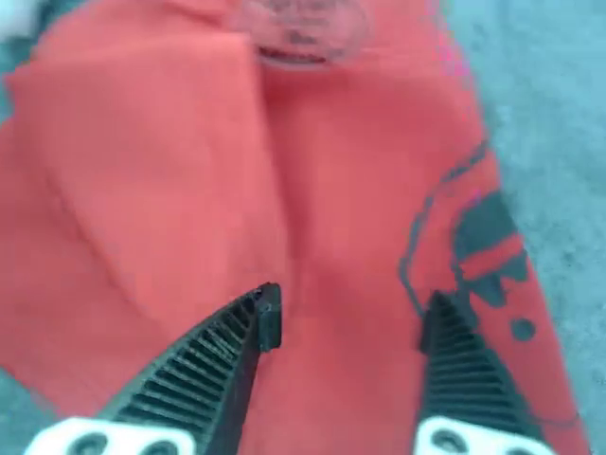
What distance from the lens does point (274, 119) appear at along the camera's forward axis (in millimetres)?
143

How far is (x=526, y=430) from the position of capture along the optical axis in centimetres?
7.9

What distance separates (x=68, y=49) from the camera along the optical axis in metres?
0.130

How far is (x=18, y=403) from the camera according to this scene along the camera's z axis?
16.8 centimetres

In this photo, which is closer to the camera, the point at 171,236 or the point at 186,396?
the point at 186,396

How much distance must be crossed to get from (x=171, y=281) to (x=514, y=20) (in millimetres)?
152

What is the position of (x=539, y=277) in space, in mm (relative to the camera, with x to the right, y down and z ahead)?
(95, 21, 179)

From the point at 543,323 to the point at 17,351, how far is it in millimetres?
194

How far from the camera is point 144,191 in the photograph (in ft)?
0.457

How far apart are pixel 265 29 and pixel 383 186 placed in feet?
0.213

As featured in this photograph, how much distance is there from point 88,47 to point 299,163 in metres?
0.073

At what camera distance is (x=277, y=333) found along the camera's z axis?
125 millimetres

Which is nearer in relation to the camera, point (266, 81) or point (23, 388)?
point (266, 81)

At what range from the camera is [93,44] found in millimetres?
130

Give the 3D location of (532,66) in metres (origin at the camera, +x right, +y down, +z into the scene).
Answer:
(0.082, -0.060, 0.159)

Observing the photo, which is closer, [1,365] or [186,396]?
[186,396]

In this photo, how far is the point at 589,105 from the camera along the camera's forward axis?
16.4 centimetres
